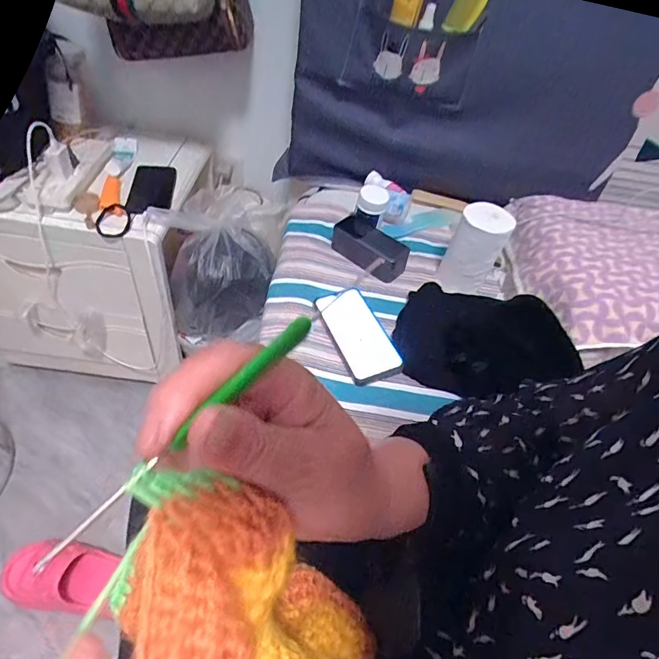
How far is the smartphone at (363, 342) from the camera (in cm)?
64.7
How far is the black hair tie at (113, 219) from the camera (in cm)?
83.6
